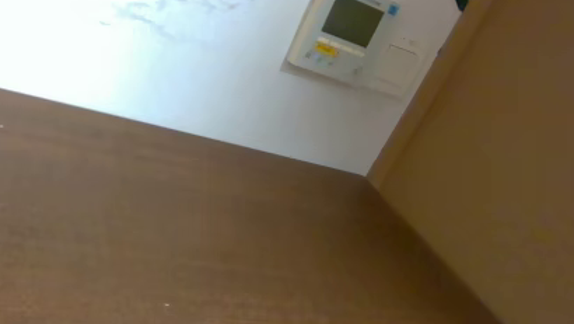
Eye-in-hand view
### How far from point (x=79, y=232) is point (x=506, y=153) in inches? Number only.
20.7

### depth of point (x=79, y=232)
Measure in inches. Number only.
14.4

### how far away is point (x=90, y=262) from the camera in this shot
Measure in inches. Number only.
13.4

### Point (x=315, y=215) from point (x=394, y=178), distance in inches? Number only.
8.9

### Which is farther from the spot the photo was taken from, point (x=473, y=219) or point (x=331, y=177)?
point (x=331, y=177)

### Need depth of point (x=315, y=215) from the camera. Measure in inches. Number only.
23.8

